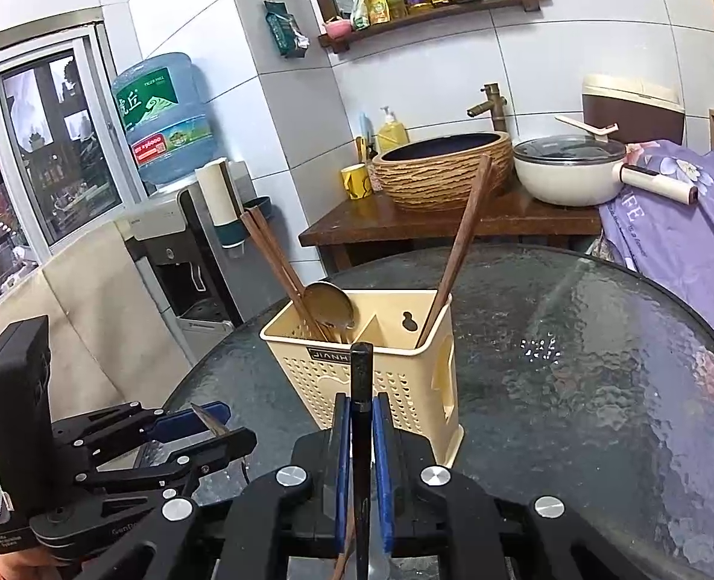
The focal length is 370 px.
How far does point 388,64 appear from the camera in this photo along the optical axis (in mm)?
1097

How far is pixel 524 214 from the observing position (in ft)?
2.490

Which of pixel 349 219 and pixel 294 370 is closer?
pixel 294 370

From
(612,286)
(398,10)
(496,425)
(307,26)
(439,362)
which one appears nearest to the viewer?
(439,362)

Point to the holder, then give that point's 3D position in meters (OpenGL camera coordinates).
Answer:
(399, 386), at (0.029, -0.066, -0.249)

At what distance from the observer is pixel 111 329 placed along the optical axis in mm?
1000

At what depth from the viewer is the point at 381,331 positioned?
1.047ft

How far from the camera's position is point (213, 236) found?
0.973 m

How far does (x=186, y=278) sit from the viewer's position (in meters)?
1.091

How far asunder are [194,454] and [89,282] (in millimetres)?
1070

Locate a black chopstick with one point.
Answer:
(360, 462)

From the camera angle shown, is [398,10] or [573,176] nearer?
[573,176]

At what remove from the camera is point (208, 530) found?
0.059m

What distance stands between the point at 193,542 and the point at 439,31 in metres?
1.297

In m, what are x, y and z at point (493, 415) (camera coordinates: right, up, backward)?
(0.138, -0.125, -0.341)

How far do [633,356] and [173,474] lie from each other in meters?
0.449

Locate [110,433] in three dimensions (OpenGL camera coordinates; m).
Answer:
(-0.156, -0.088, -0.184)

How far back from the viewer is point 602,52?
2.490 ft

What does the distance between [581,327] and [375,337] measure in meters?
0.282
